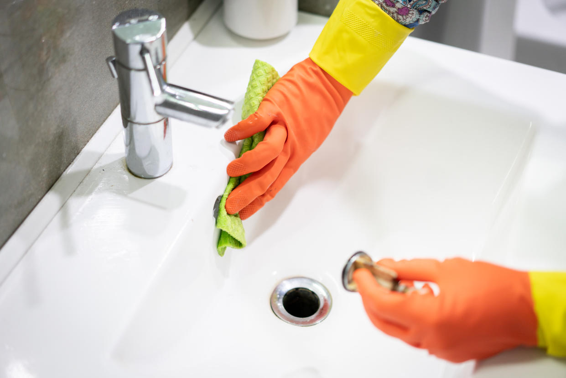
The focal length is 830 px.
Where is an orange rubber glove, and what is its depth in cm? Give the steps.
Position in the image: (457, 309)
Edge pixels: (361, 297), (535, 316)
Apparent size = √((535 - 361)² + (316 - 297)²) = 175 px
Real size ≈ 14.9 cm
Distance = focal length × real size / apparent size = 830 × 14.9 / 175 = 70.7 cm
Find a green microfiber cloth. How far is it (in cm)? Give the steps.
Position in the image: (248, 107)
Edge pixels: (223, 255), (263, 63)
Apparent size = √((263 - 223)² + (255 - 63)²) = 196 px
Real size ≈ 21.3 cm
Distance = focal length × real size / apparent size = 830 × 21.3 / 196 = 90.2 cm
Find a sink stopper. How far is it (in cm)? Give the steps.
Position in the image: (375, 270)
Edge pixels: (344, 265), (413, 289)
Apparent size = √((413 - 344)² + (289 - 265)²) = 73 px
Real size ≈ 6.5 cm
Distance = focal length × real size / apparent size = 830 × 6.5 / 73 = 73.9 cm
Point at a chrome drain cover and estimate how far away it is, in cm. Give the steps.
Position in the image: (301, 301)
Edge pixels: (271, 298), (331, 305)
Apparent size = √((331 - 271)² + (305 - 298)²) = 60 px
Real size ≈ 6.9 cm
Distance = focal length × real size / apparent size = 830 × 6.9 / 60 = 95.5 cm
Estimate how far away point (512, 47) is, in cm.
116.9
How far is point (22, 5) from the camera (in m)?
0.732
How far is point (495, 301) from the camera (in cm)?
70.4
